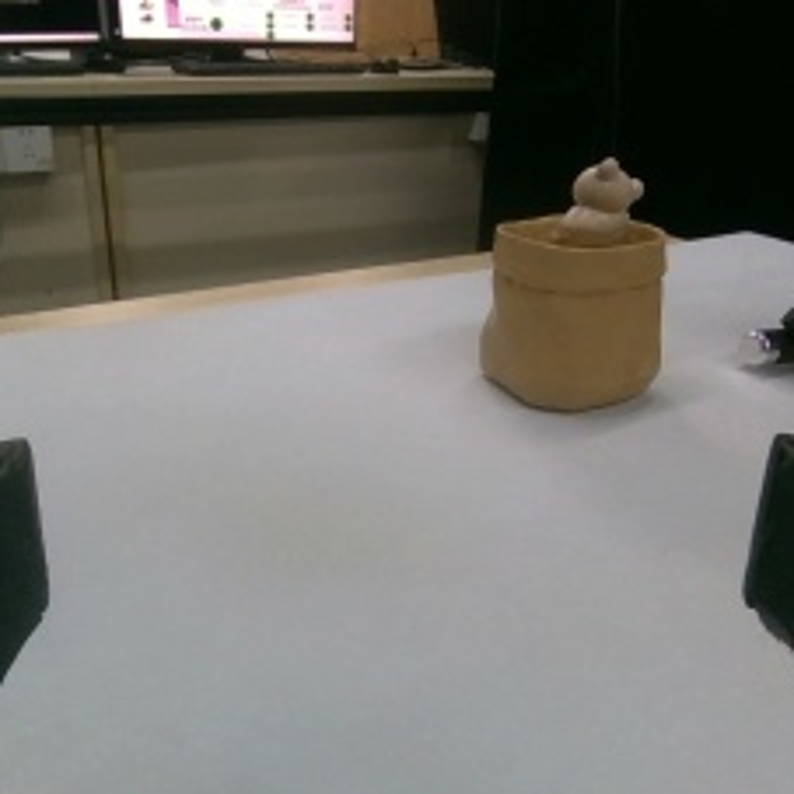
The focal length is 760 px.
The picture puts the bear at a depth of 356 mm.
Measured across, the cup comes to 74 mm.
